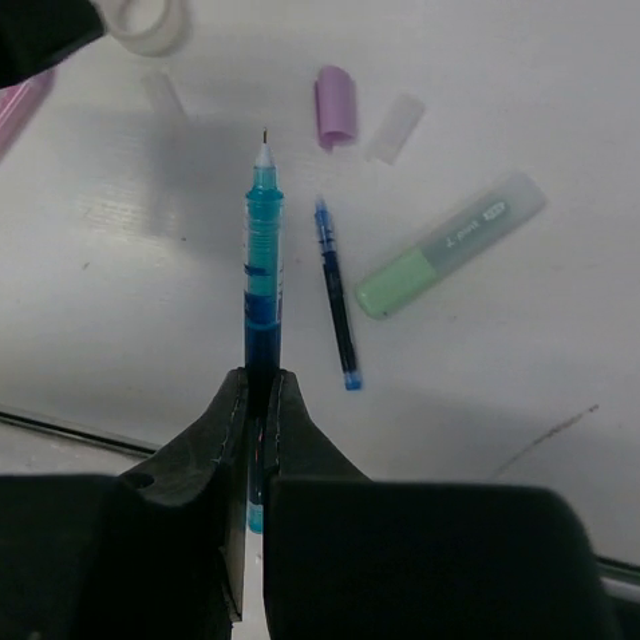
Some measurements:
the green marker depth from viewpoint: 11.6 inches.
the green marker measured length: 4.8 inches.
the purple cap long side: 1.7 inches.
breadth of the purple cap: 0.9 inches.
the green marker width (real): 1.0 inches.
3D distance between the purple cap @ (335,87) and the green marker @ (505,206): 4.7 inches.
